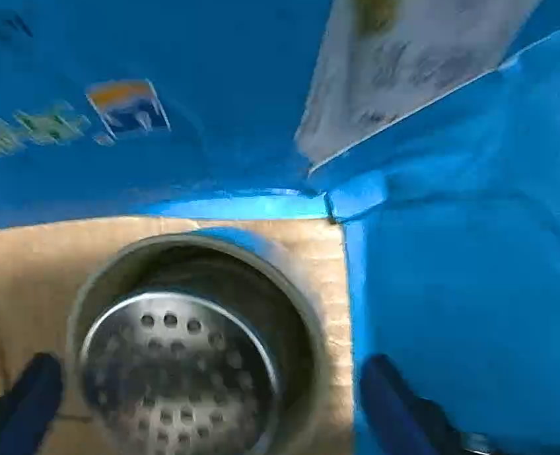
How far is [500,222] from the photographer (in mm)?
106

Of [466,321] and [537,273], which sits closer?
[537,273]

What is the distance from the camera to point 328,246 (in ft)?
0.48

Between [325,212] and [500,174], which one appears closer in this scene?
[500,174]

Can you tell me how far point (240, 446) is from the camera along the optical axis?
8.7 centimetres

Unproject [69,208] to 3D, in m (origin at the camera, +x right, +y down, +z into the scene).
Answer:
(-0.074, -0.007, 0.131)

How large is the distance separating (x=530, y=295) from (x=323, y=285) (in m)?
0.07

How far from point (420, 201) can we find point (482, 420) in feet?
0.25

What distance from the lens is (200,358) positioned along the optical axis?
87mm

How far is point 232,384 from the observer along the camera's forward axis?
0.09m

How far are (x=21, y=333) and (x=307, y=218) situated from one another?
4.90 inches

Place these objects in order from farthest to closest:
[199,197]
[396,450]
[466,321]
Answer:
1. [199,197]
2. [466,321]
3. [396,450]

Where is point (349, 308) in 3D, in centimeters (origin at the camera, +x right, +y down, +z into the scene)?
(2.6, 3.0, 14.9)

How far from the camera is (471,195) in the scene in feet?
0.37

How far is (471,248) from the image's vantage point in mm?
117

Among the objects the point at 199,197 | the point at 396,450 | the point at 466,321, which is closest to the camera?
the point at 396,450

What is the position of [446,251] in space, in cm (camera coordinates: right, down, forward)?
(5.5, 0.7, 12.5)

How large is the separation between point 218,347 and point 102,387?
1.27 inches

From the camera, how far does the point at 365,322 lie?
5.92 inches

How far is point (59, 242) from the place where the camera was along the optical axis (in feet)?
0.46

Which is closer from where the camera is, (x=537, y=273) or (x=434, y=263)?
(x=537, y=273)

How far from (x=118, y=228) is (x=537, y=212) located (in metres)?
0.14

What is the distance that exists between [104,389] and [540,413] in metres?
0.12
